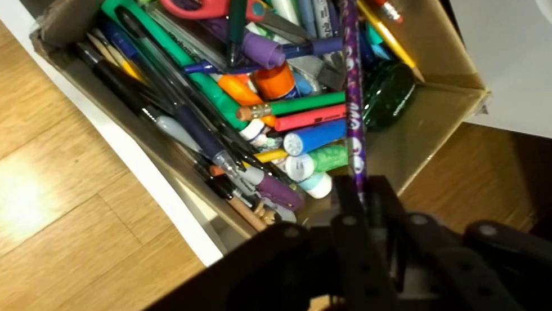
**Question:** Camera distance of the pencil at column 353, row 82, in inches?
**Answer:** 6.6 inches

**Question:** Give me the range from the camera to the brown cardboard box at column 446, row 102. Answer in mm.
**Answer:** 332 millimeters

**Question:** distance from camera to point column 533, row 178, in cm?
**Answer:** 120.7 centimeters

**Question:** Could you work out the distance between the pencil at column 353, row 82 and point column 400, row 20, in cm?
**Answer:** 17.2 centimeters

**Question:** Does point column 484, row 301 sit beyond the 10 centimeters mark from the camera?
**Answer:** nope

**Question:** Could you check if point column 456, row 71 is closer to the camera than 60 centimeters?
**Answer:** yep

